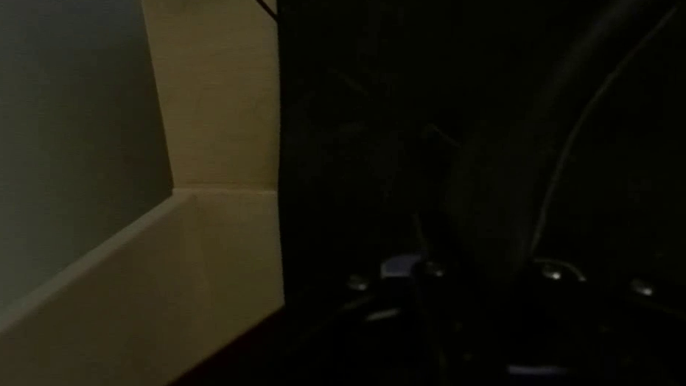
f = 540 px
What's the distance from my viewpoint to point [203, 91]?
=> 45.8 cm
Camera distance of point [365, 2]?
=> 40.0 cm
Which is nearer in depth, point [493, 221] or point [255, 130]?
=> point [493, 221]
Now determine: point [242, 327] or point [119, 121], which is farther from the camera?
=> point [119, 121]
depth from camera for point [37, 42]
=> 71.4 cm
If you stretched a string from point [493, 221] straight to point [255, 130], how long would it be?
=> 35.1 cm
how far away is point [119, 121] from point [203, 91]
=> 43.3 cm
